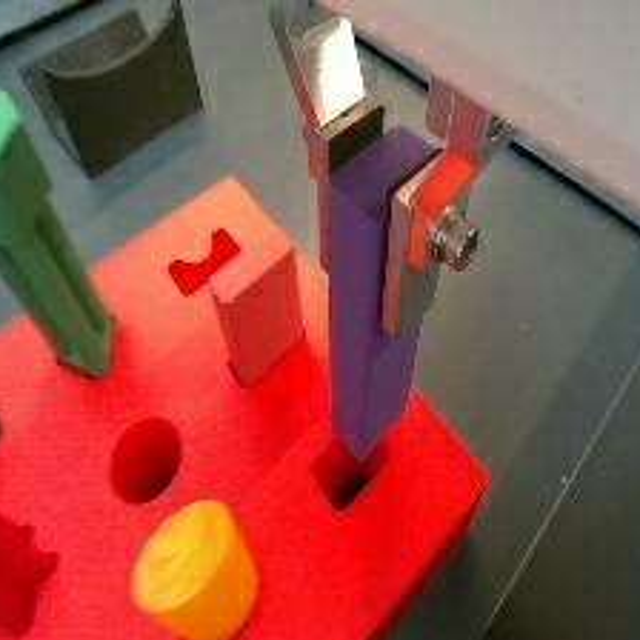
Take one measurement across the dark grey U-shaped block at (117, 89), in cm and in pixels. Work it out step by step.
Physical span ~ 14.3 cm
Opposite edges: (52, 125), (190, 50)
Span in pixels = sqrt((190 - 52)**2 + (125 - 50)**2) = 157 px
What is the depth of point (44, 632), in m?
0.187
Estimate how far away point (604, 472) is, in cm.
24.0
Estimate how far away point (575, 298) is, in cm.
32.6
